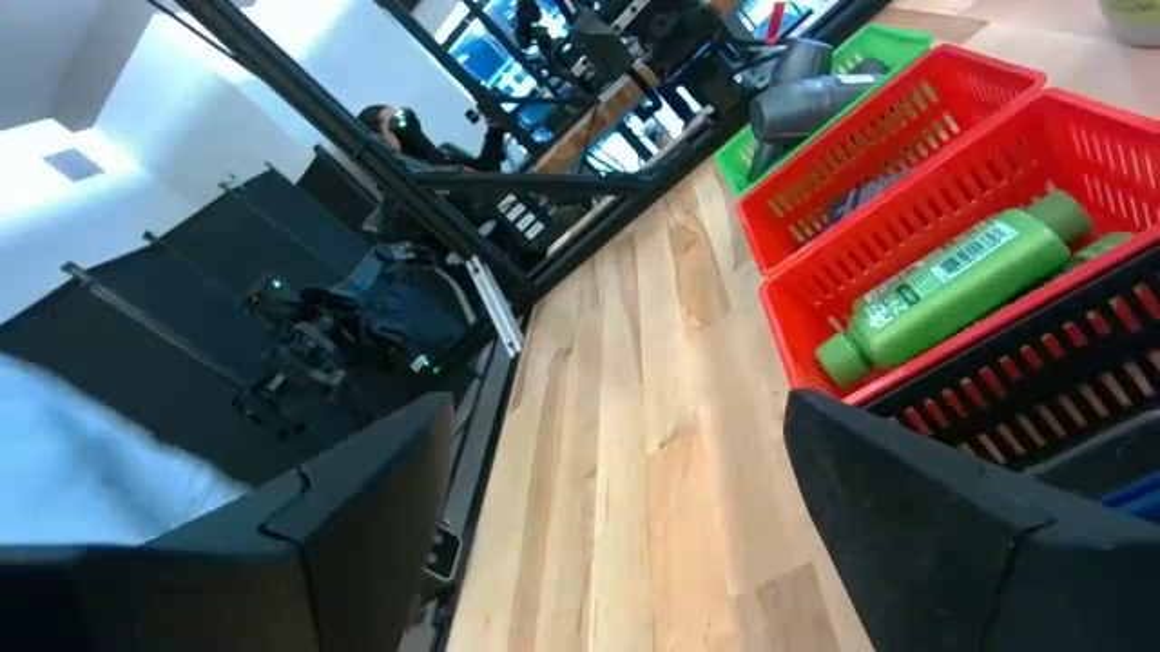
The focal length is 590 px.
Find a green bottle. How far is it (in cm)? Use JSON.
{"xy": [952, 272], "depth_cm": 23.5}
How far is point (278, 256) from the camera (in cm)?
304.7
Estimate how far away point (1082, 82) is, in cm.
32.6
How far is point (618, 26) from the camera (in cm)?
52.0
